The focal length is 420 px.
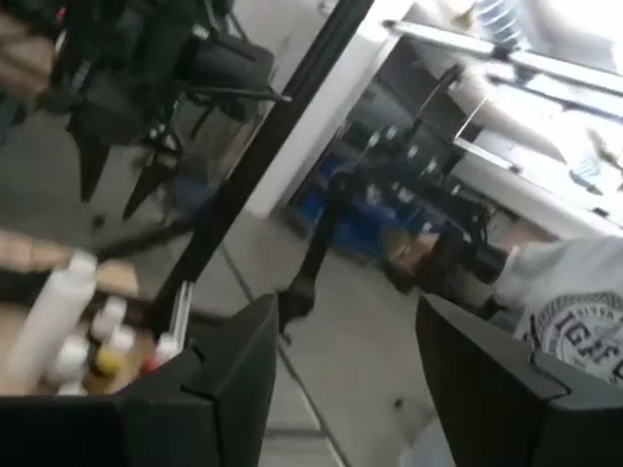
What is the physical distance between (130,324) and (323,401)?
191.2 centimetres

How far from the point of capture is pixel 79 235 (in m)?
2.420

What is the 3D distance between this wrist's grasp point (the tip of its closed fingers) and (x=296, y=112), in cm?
56.0

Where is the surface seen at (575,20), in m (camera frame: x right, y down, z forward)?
(1.962, -1.587, 3.080)

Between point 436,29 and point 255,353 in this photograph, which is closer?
point 255,353

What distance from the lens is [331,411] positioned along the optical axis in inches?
92.51

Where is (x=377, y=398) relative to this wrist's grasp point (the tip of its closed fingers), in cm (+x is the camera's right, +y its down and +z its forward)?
(42.7, 108.9, 268.8)

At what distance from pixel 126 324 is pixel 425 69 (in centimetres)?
481.5

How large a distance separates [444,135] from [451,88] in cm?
53.2

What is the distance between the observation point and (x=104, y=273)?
772mm

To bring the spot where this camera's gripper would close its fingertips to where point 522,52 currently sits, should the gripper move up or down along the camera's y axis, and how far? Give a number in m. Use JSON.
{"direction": "up", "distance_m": 1.255}

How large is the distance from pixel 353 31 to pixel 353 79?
3.725m

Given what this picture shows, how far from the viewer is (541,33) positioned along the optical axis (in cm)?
340.4

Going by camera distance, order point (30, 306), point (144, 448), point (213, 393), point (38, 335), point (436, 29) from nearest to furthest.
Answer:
1. point (144, 448)
2. point (213, 393)
3. point (38, 335)
4. point (30, 306)
5. point (436, 29)

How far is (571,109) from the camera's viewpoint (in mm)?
4059

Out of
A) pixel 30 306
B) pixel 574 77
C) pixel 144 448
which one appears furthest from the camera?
pixel 574 77

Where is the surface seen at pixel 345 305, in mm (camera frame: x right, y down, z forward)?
(331, 694, 4053)

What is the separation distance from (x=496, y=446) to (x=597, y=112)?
4642 millimetres

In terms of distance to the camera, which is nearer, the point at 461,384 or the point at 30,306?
the point at 461,384

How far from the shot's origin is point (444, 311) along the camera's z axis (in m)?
0.094

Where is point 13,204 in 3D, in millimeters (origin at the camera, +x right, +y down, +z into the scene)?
(-1631, -160, 2308)

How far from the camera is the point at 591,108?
12.496 feet

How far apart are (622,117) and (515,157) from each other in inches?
43.52

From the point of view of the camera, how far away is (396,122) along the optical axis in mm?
4919

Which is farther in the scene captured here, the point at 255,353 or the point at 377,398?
the point at 377,398

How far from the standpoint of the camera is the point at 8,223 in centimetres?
213.5

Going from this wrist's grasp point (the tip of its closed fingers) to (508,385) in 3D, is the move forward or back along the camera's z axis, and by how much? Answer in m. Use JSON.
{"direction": "back", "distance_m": 0.042}
